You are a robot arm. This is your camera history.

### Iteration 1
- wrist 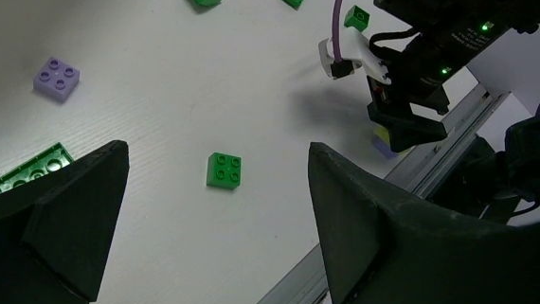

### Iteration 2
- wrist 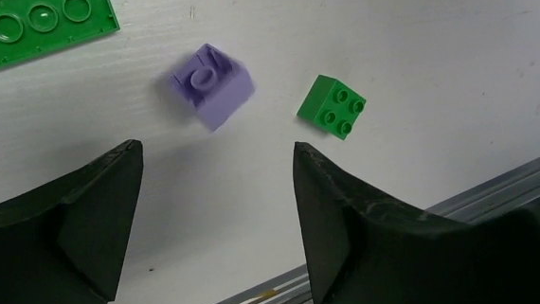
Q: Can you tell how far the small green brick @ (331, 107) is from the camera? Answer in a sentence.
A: The camera is 9.5 inches from the small green brick @ (331, 107).

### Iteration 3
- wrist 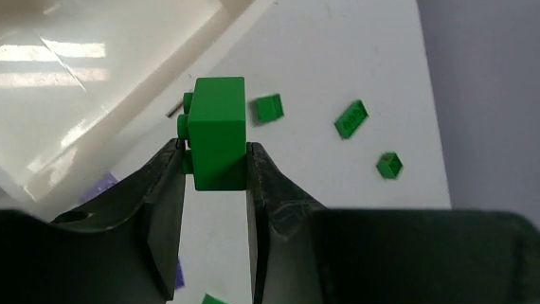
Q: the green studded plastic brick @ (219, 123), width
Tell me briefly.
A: Probably around 0.9 inches.

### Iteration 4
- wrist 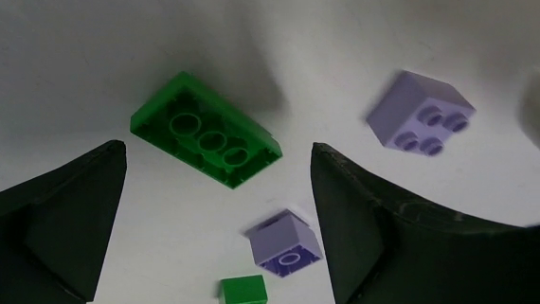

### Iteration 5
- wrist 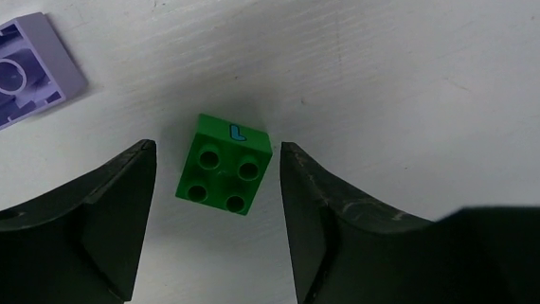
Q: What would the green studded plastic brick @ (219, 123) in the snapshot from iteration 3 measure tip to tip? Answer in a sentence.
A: It's 1.8 inches long.
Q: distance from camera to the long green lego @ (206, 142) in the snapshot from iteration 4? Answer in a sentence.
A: I'd estimate 6.5 inches.
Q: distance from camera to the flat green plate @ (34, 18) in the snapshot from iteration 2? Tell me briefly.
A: Looks like 6.8 inches.
